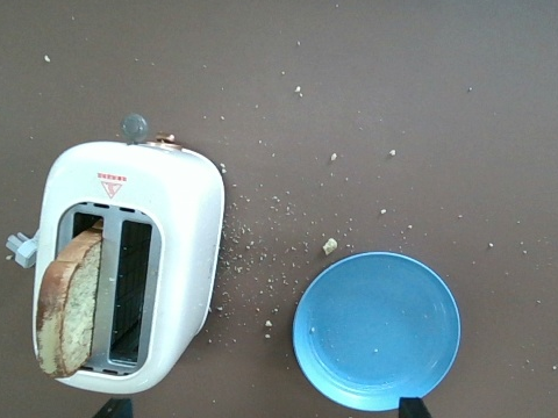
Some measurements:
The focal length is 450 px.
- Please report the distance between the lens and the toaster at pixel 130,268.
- 415 millimetres
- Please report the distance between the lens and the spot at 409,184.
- 523 millimetres
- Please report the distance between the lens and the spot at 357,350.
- 540 millimetres
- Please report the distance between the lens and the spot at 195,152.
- 513 millimetres
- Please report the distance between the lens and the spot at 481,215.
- 522 millimetres
